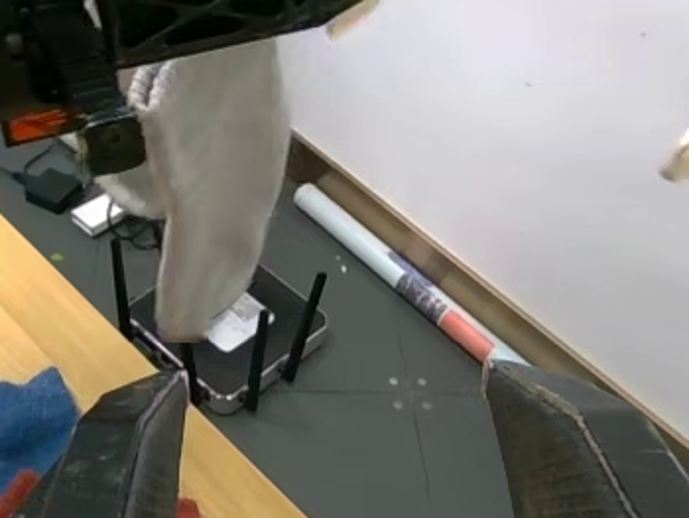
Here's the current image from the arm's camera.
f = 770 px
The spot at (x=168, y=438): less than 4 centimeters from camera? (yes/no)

no

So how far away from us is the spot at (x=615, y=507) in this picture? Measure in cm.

I'd estimate 6.8 centimeters.

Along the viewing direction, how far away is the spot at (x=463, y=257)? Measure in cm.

Estimated at 124.4 centimeters.

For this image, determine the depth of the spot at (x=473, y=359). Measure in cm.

120.5 centimeters, roughly.

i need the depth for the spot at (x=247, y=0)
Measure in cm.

I'd estimate 16.2 centimeters.

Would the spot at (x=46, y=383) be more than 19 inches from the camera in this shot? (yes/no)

no

